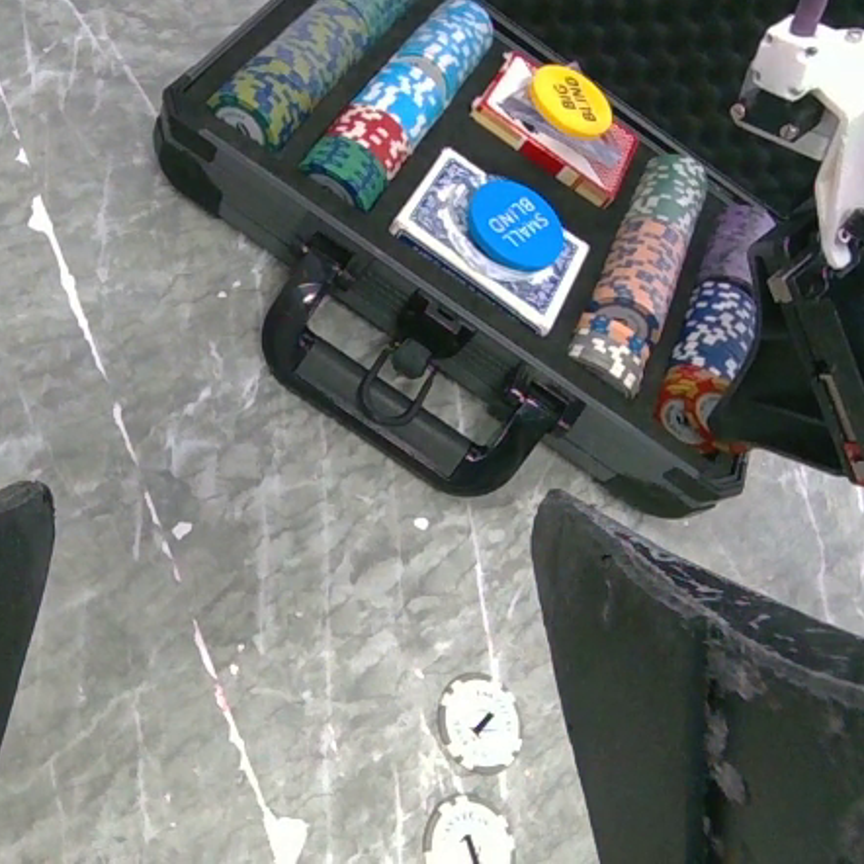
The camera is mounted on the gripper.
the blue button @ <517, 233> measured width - 50 mm
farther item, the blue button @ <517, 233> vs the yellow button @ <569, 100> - the yellow button
